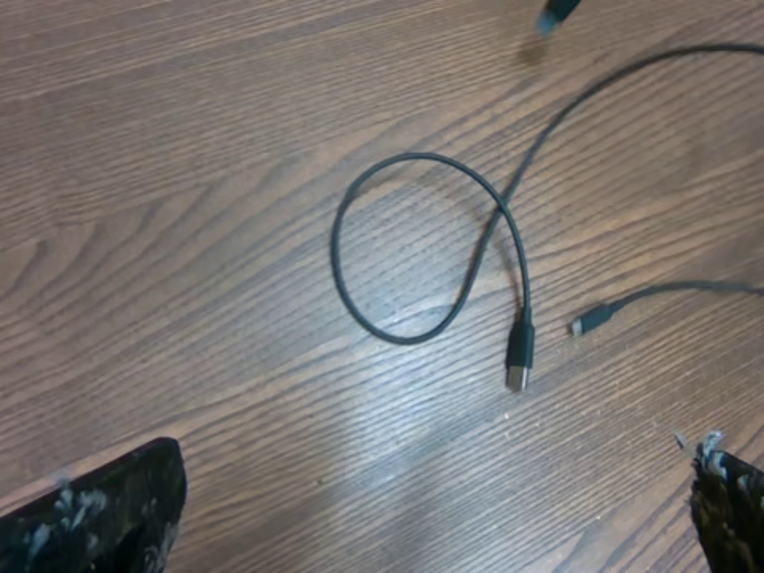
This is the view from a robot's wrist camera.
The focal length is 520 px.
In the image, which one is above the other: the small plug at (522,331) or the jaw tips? The small plug at (522,331).
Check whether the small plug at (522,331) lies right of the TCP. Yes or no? Yes.
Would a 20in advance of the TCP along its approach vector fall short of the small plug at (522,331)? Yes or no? No.
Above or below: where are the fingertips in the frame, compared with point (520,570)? Above.
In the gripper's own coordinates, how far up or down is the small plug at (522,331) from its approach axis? 3.8in down.
